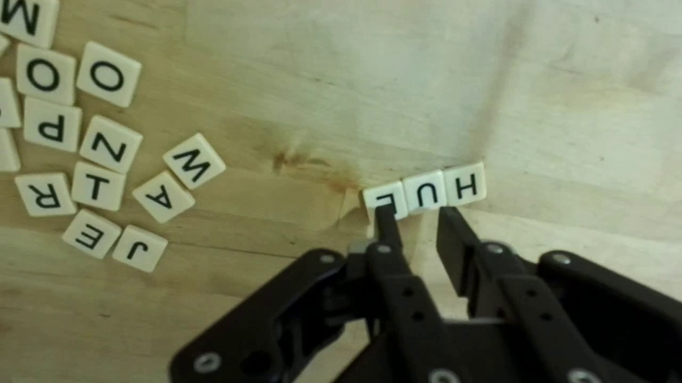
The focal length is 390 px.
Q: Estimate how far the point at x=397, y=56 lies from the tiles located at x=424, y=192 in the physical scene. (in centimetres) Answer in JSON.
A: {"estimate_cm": 6.1}
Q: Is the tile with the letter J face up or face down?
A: Face up
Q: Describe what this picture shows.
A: A black robot gripper reaches over a light wooden surface where cream letter tiles are scattered on the left and three more sit in a row near its fingers.
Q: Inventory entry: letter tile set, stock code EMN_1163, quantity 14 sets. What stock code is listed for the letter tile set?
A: The stock code listed is EMN_1163.
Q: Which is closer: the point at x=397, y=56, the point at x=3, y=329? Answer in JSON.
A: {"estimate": "point at x=397, y=56"}
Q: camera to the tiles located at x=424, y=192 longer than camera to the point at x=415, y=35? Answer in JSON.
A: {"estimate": true}
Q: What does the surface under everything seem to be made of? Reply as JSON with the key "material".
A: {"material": "wood"}
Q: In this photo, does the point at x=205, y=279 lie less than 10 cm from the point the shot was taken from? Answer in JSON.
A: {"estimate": false}
